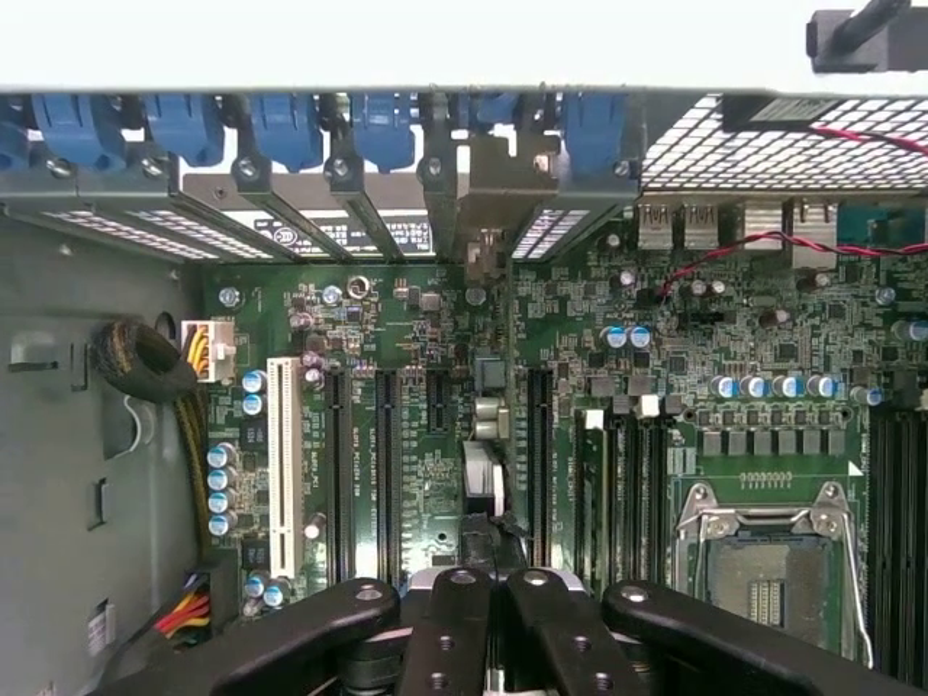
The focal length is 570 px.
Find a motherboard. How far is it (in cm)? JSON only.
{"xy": [672, 434], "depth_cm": 23.5}
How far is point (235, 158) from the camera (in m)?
0.122
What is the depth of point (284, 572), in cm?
22.2
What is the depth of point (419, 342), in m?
0.234
